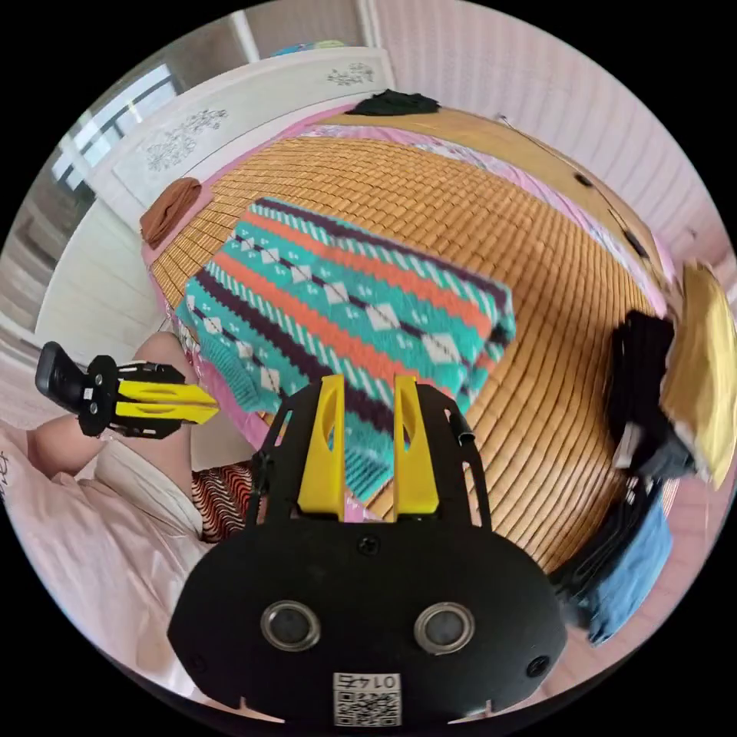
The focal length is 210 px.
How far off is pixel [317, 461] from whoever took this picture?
Looks like 7.2 centimeters.
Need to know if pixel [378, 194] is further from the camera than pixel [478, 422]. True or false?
True.
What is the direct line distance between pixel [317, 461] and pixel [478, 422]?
About 27.9 centimeters.
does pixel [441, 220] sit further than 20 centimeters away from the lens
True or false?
True.
